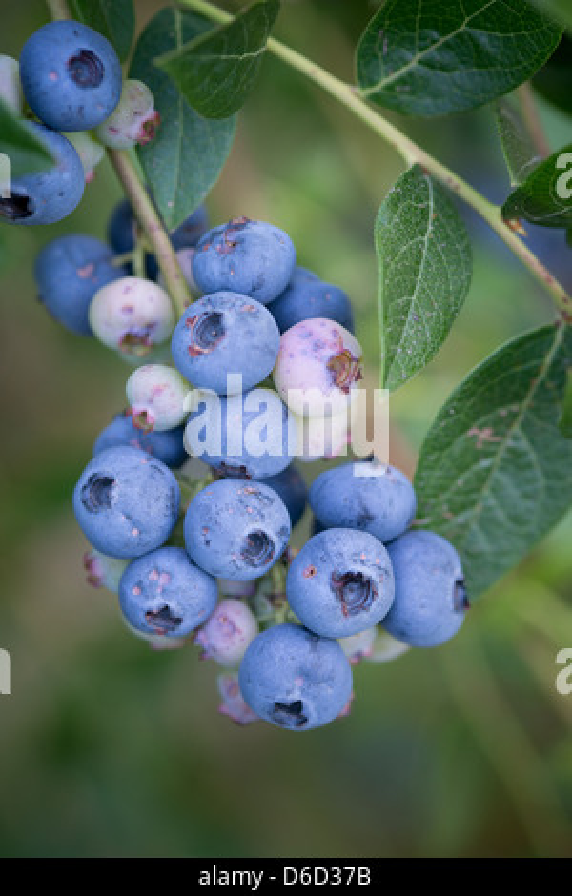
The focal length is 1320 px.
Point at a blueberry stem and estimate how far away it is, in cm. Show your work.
Position in the image: (151, 229)
Opposite edges: (117, 149), (185, 307)
Apparent size = √((185 − 117)² + (307 − 149)²) = 172 px
Actual size ≈ 2.5 cm
Depth = focal length × actual size / apparent size = 1320 × 2.5 / 172 = 19.2 cm
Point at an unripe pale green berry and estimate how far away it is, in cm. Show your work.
Position in the image: (132, 315)
Opposite edges: (90, 307), (174, 323)
Apparent size = √((174 − 90)² + (323 − 307)²) = 86 px
Actual size ≈ 1.2 cm
Depth = focal length × actual size / apparent size = 1320 × 1.2 / 86 = 18.4 cm
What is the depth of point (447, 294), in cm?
18.3
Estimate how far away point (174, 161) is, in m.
0.198
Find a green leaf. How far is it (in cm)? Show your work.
Position in the image: (418, 273)
Opposite edges: (408, 378), (426, 174)
Apparent size = √((426 − 408)² + (378 − 174)²) = 205 px
Actual size ≈ 2.8 cm
Depth = focal length × actual size / apparent size = 1320 × 2.8 / 205 = 18.0 cm
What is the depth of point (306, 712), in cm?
17.1
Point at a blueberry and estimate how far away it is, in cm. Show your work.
Position in the image: (426, 590)
Opposite edges: (424, 530), (428, 645)
Apparent size = √((428 − 424)² + (645 − 530)²) = 115 px
Actual size ≈ 1.6 cm
Depth = focal length × actual size / apparent size = 1320 × 1.6 / 115 = 18.4 cm
